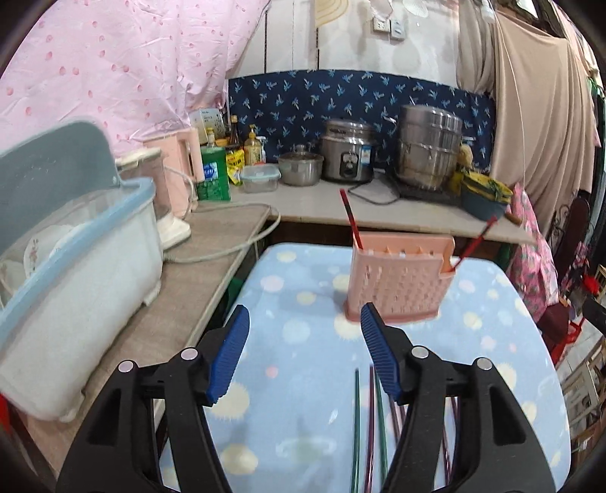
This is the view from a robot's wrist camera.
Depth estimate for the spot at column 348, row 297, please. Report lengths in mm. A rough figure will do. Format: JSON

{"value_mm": 391}

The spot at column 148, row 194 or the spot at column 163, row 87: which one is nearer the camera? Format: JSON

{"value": "spot at column 148, row 194"}

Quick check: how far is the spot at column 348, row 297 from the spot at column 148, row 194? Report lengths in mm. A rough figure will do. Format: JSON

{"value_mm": 356}

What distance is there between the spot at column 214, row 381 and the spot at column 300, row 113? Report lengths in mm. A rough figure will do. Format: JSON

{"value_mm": 1202}

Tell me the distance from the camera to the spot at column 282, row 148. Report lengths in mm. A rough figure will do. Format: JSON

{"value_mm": 1179}

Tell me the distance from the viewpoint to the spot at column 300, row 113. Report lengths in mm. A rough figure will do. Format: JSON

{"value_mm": 1037}

